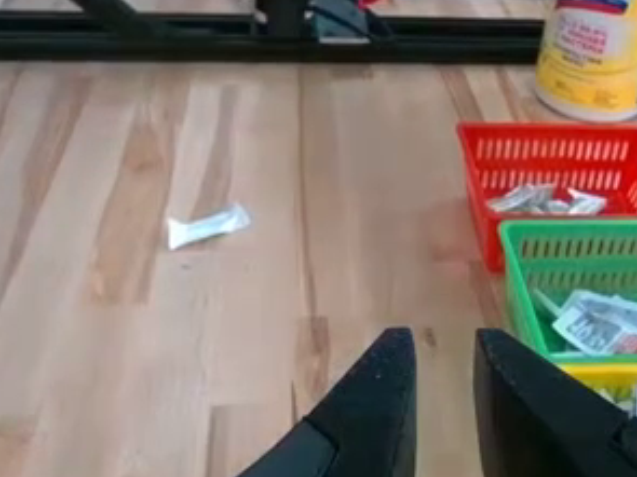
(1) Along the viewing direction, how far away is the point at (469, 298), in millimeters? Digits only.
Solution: 451
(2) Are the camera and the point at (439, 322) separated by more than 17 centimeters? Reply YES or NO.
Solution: YES
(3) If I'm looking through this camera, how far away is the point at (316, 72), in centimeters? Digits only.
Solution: 69
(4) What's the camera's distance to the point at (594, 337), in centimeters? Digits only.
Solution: 40
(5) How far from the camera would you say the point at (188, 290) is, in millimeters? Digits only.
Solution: 456
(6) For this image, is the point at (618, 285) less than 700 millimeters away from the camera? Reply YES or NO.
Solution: YES
